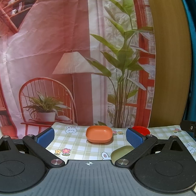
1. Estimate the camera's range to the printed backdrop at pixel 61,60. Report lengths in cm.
It's about 59.7 cm away.
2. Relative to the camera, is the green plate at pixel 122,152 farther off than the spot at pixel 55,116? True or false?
False
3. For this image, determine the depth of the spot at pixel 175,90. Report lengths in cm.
Depth: 66.3 cm.
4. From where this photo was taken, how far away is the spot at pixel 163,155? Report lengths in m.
0.058 m, roughly.
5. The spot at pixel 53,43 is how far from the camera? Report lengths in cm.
Somewhere near 55.8 cm.
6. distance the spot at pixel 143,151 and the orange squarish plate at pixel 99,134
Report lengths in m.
0.597 m or so.
